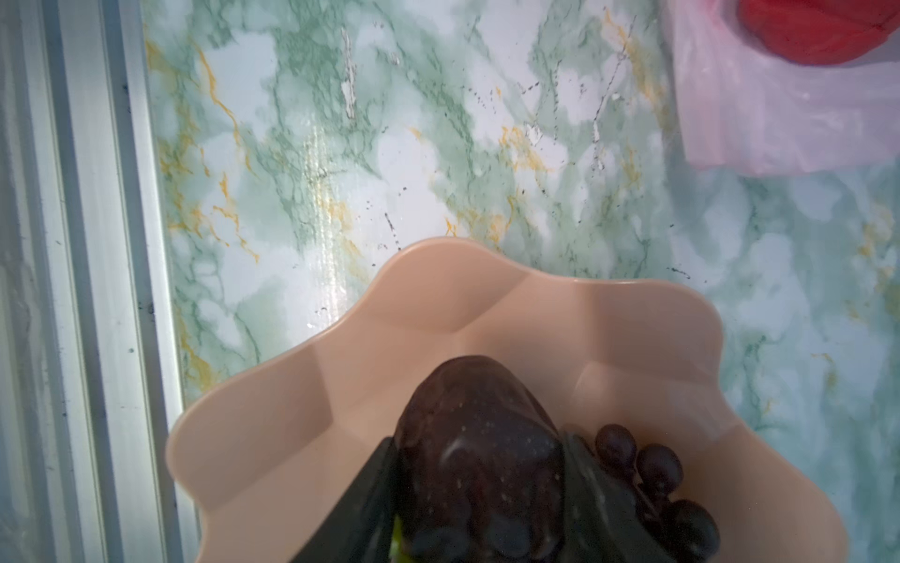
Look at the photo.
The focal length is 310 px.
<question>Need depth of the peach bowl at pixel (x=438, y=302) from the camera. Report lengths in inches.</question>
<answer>5.0 inches</answer>
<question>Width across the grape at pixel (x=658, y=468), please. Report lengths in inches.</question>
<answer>0.7 inches</answer>
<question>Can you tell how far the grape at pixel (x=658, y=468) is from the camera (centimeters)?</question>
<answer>13.8 centimeters</answer>
